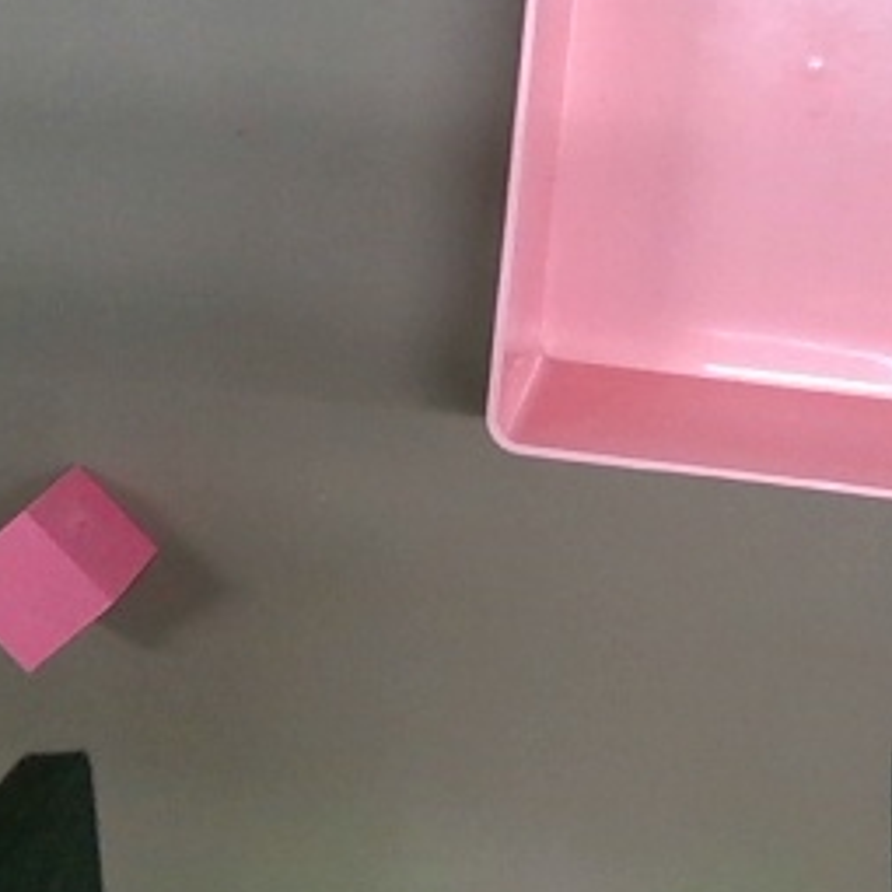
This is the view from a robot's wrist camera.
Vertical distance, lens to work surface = 61.5 centimetres
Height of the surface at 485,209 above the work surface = 0.0 centimetres
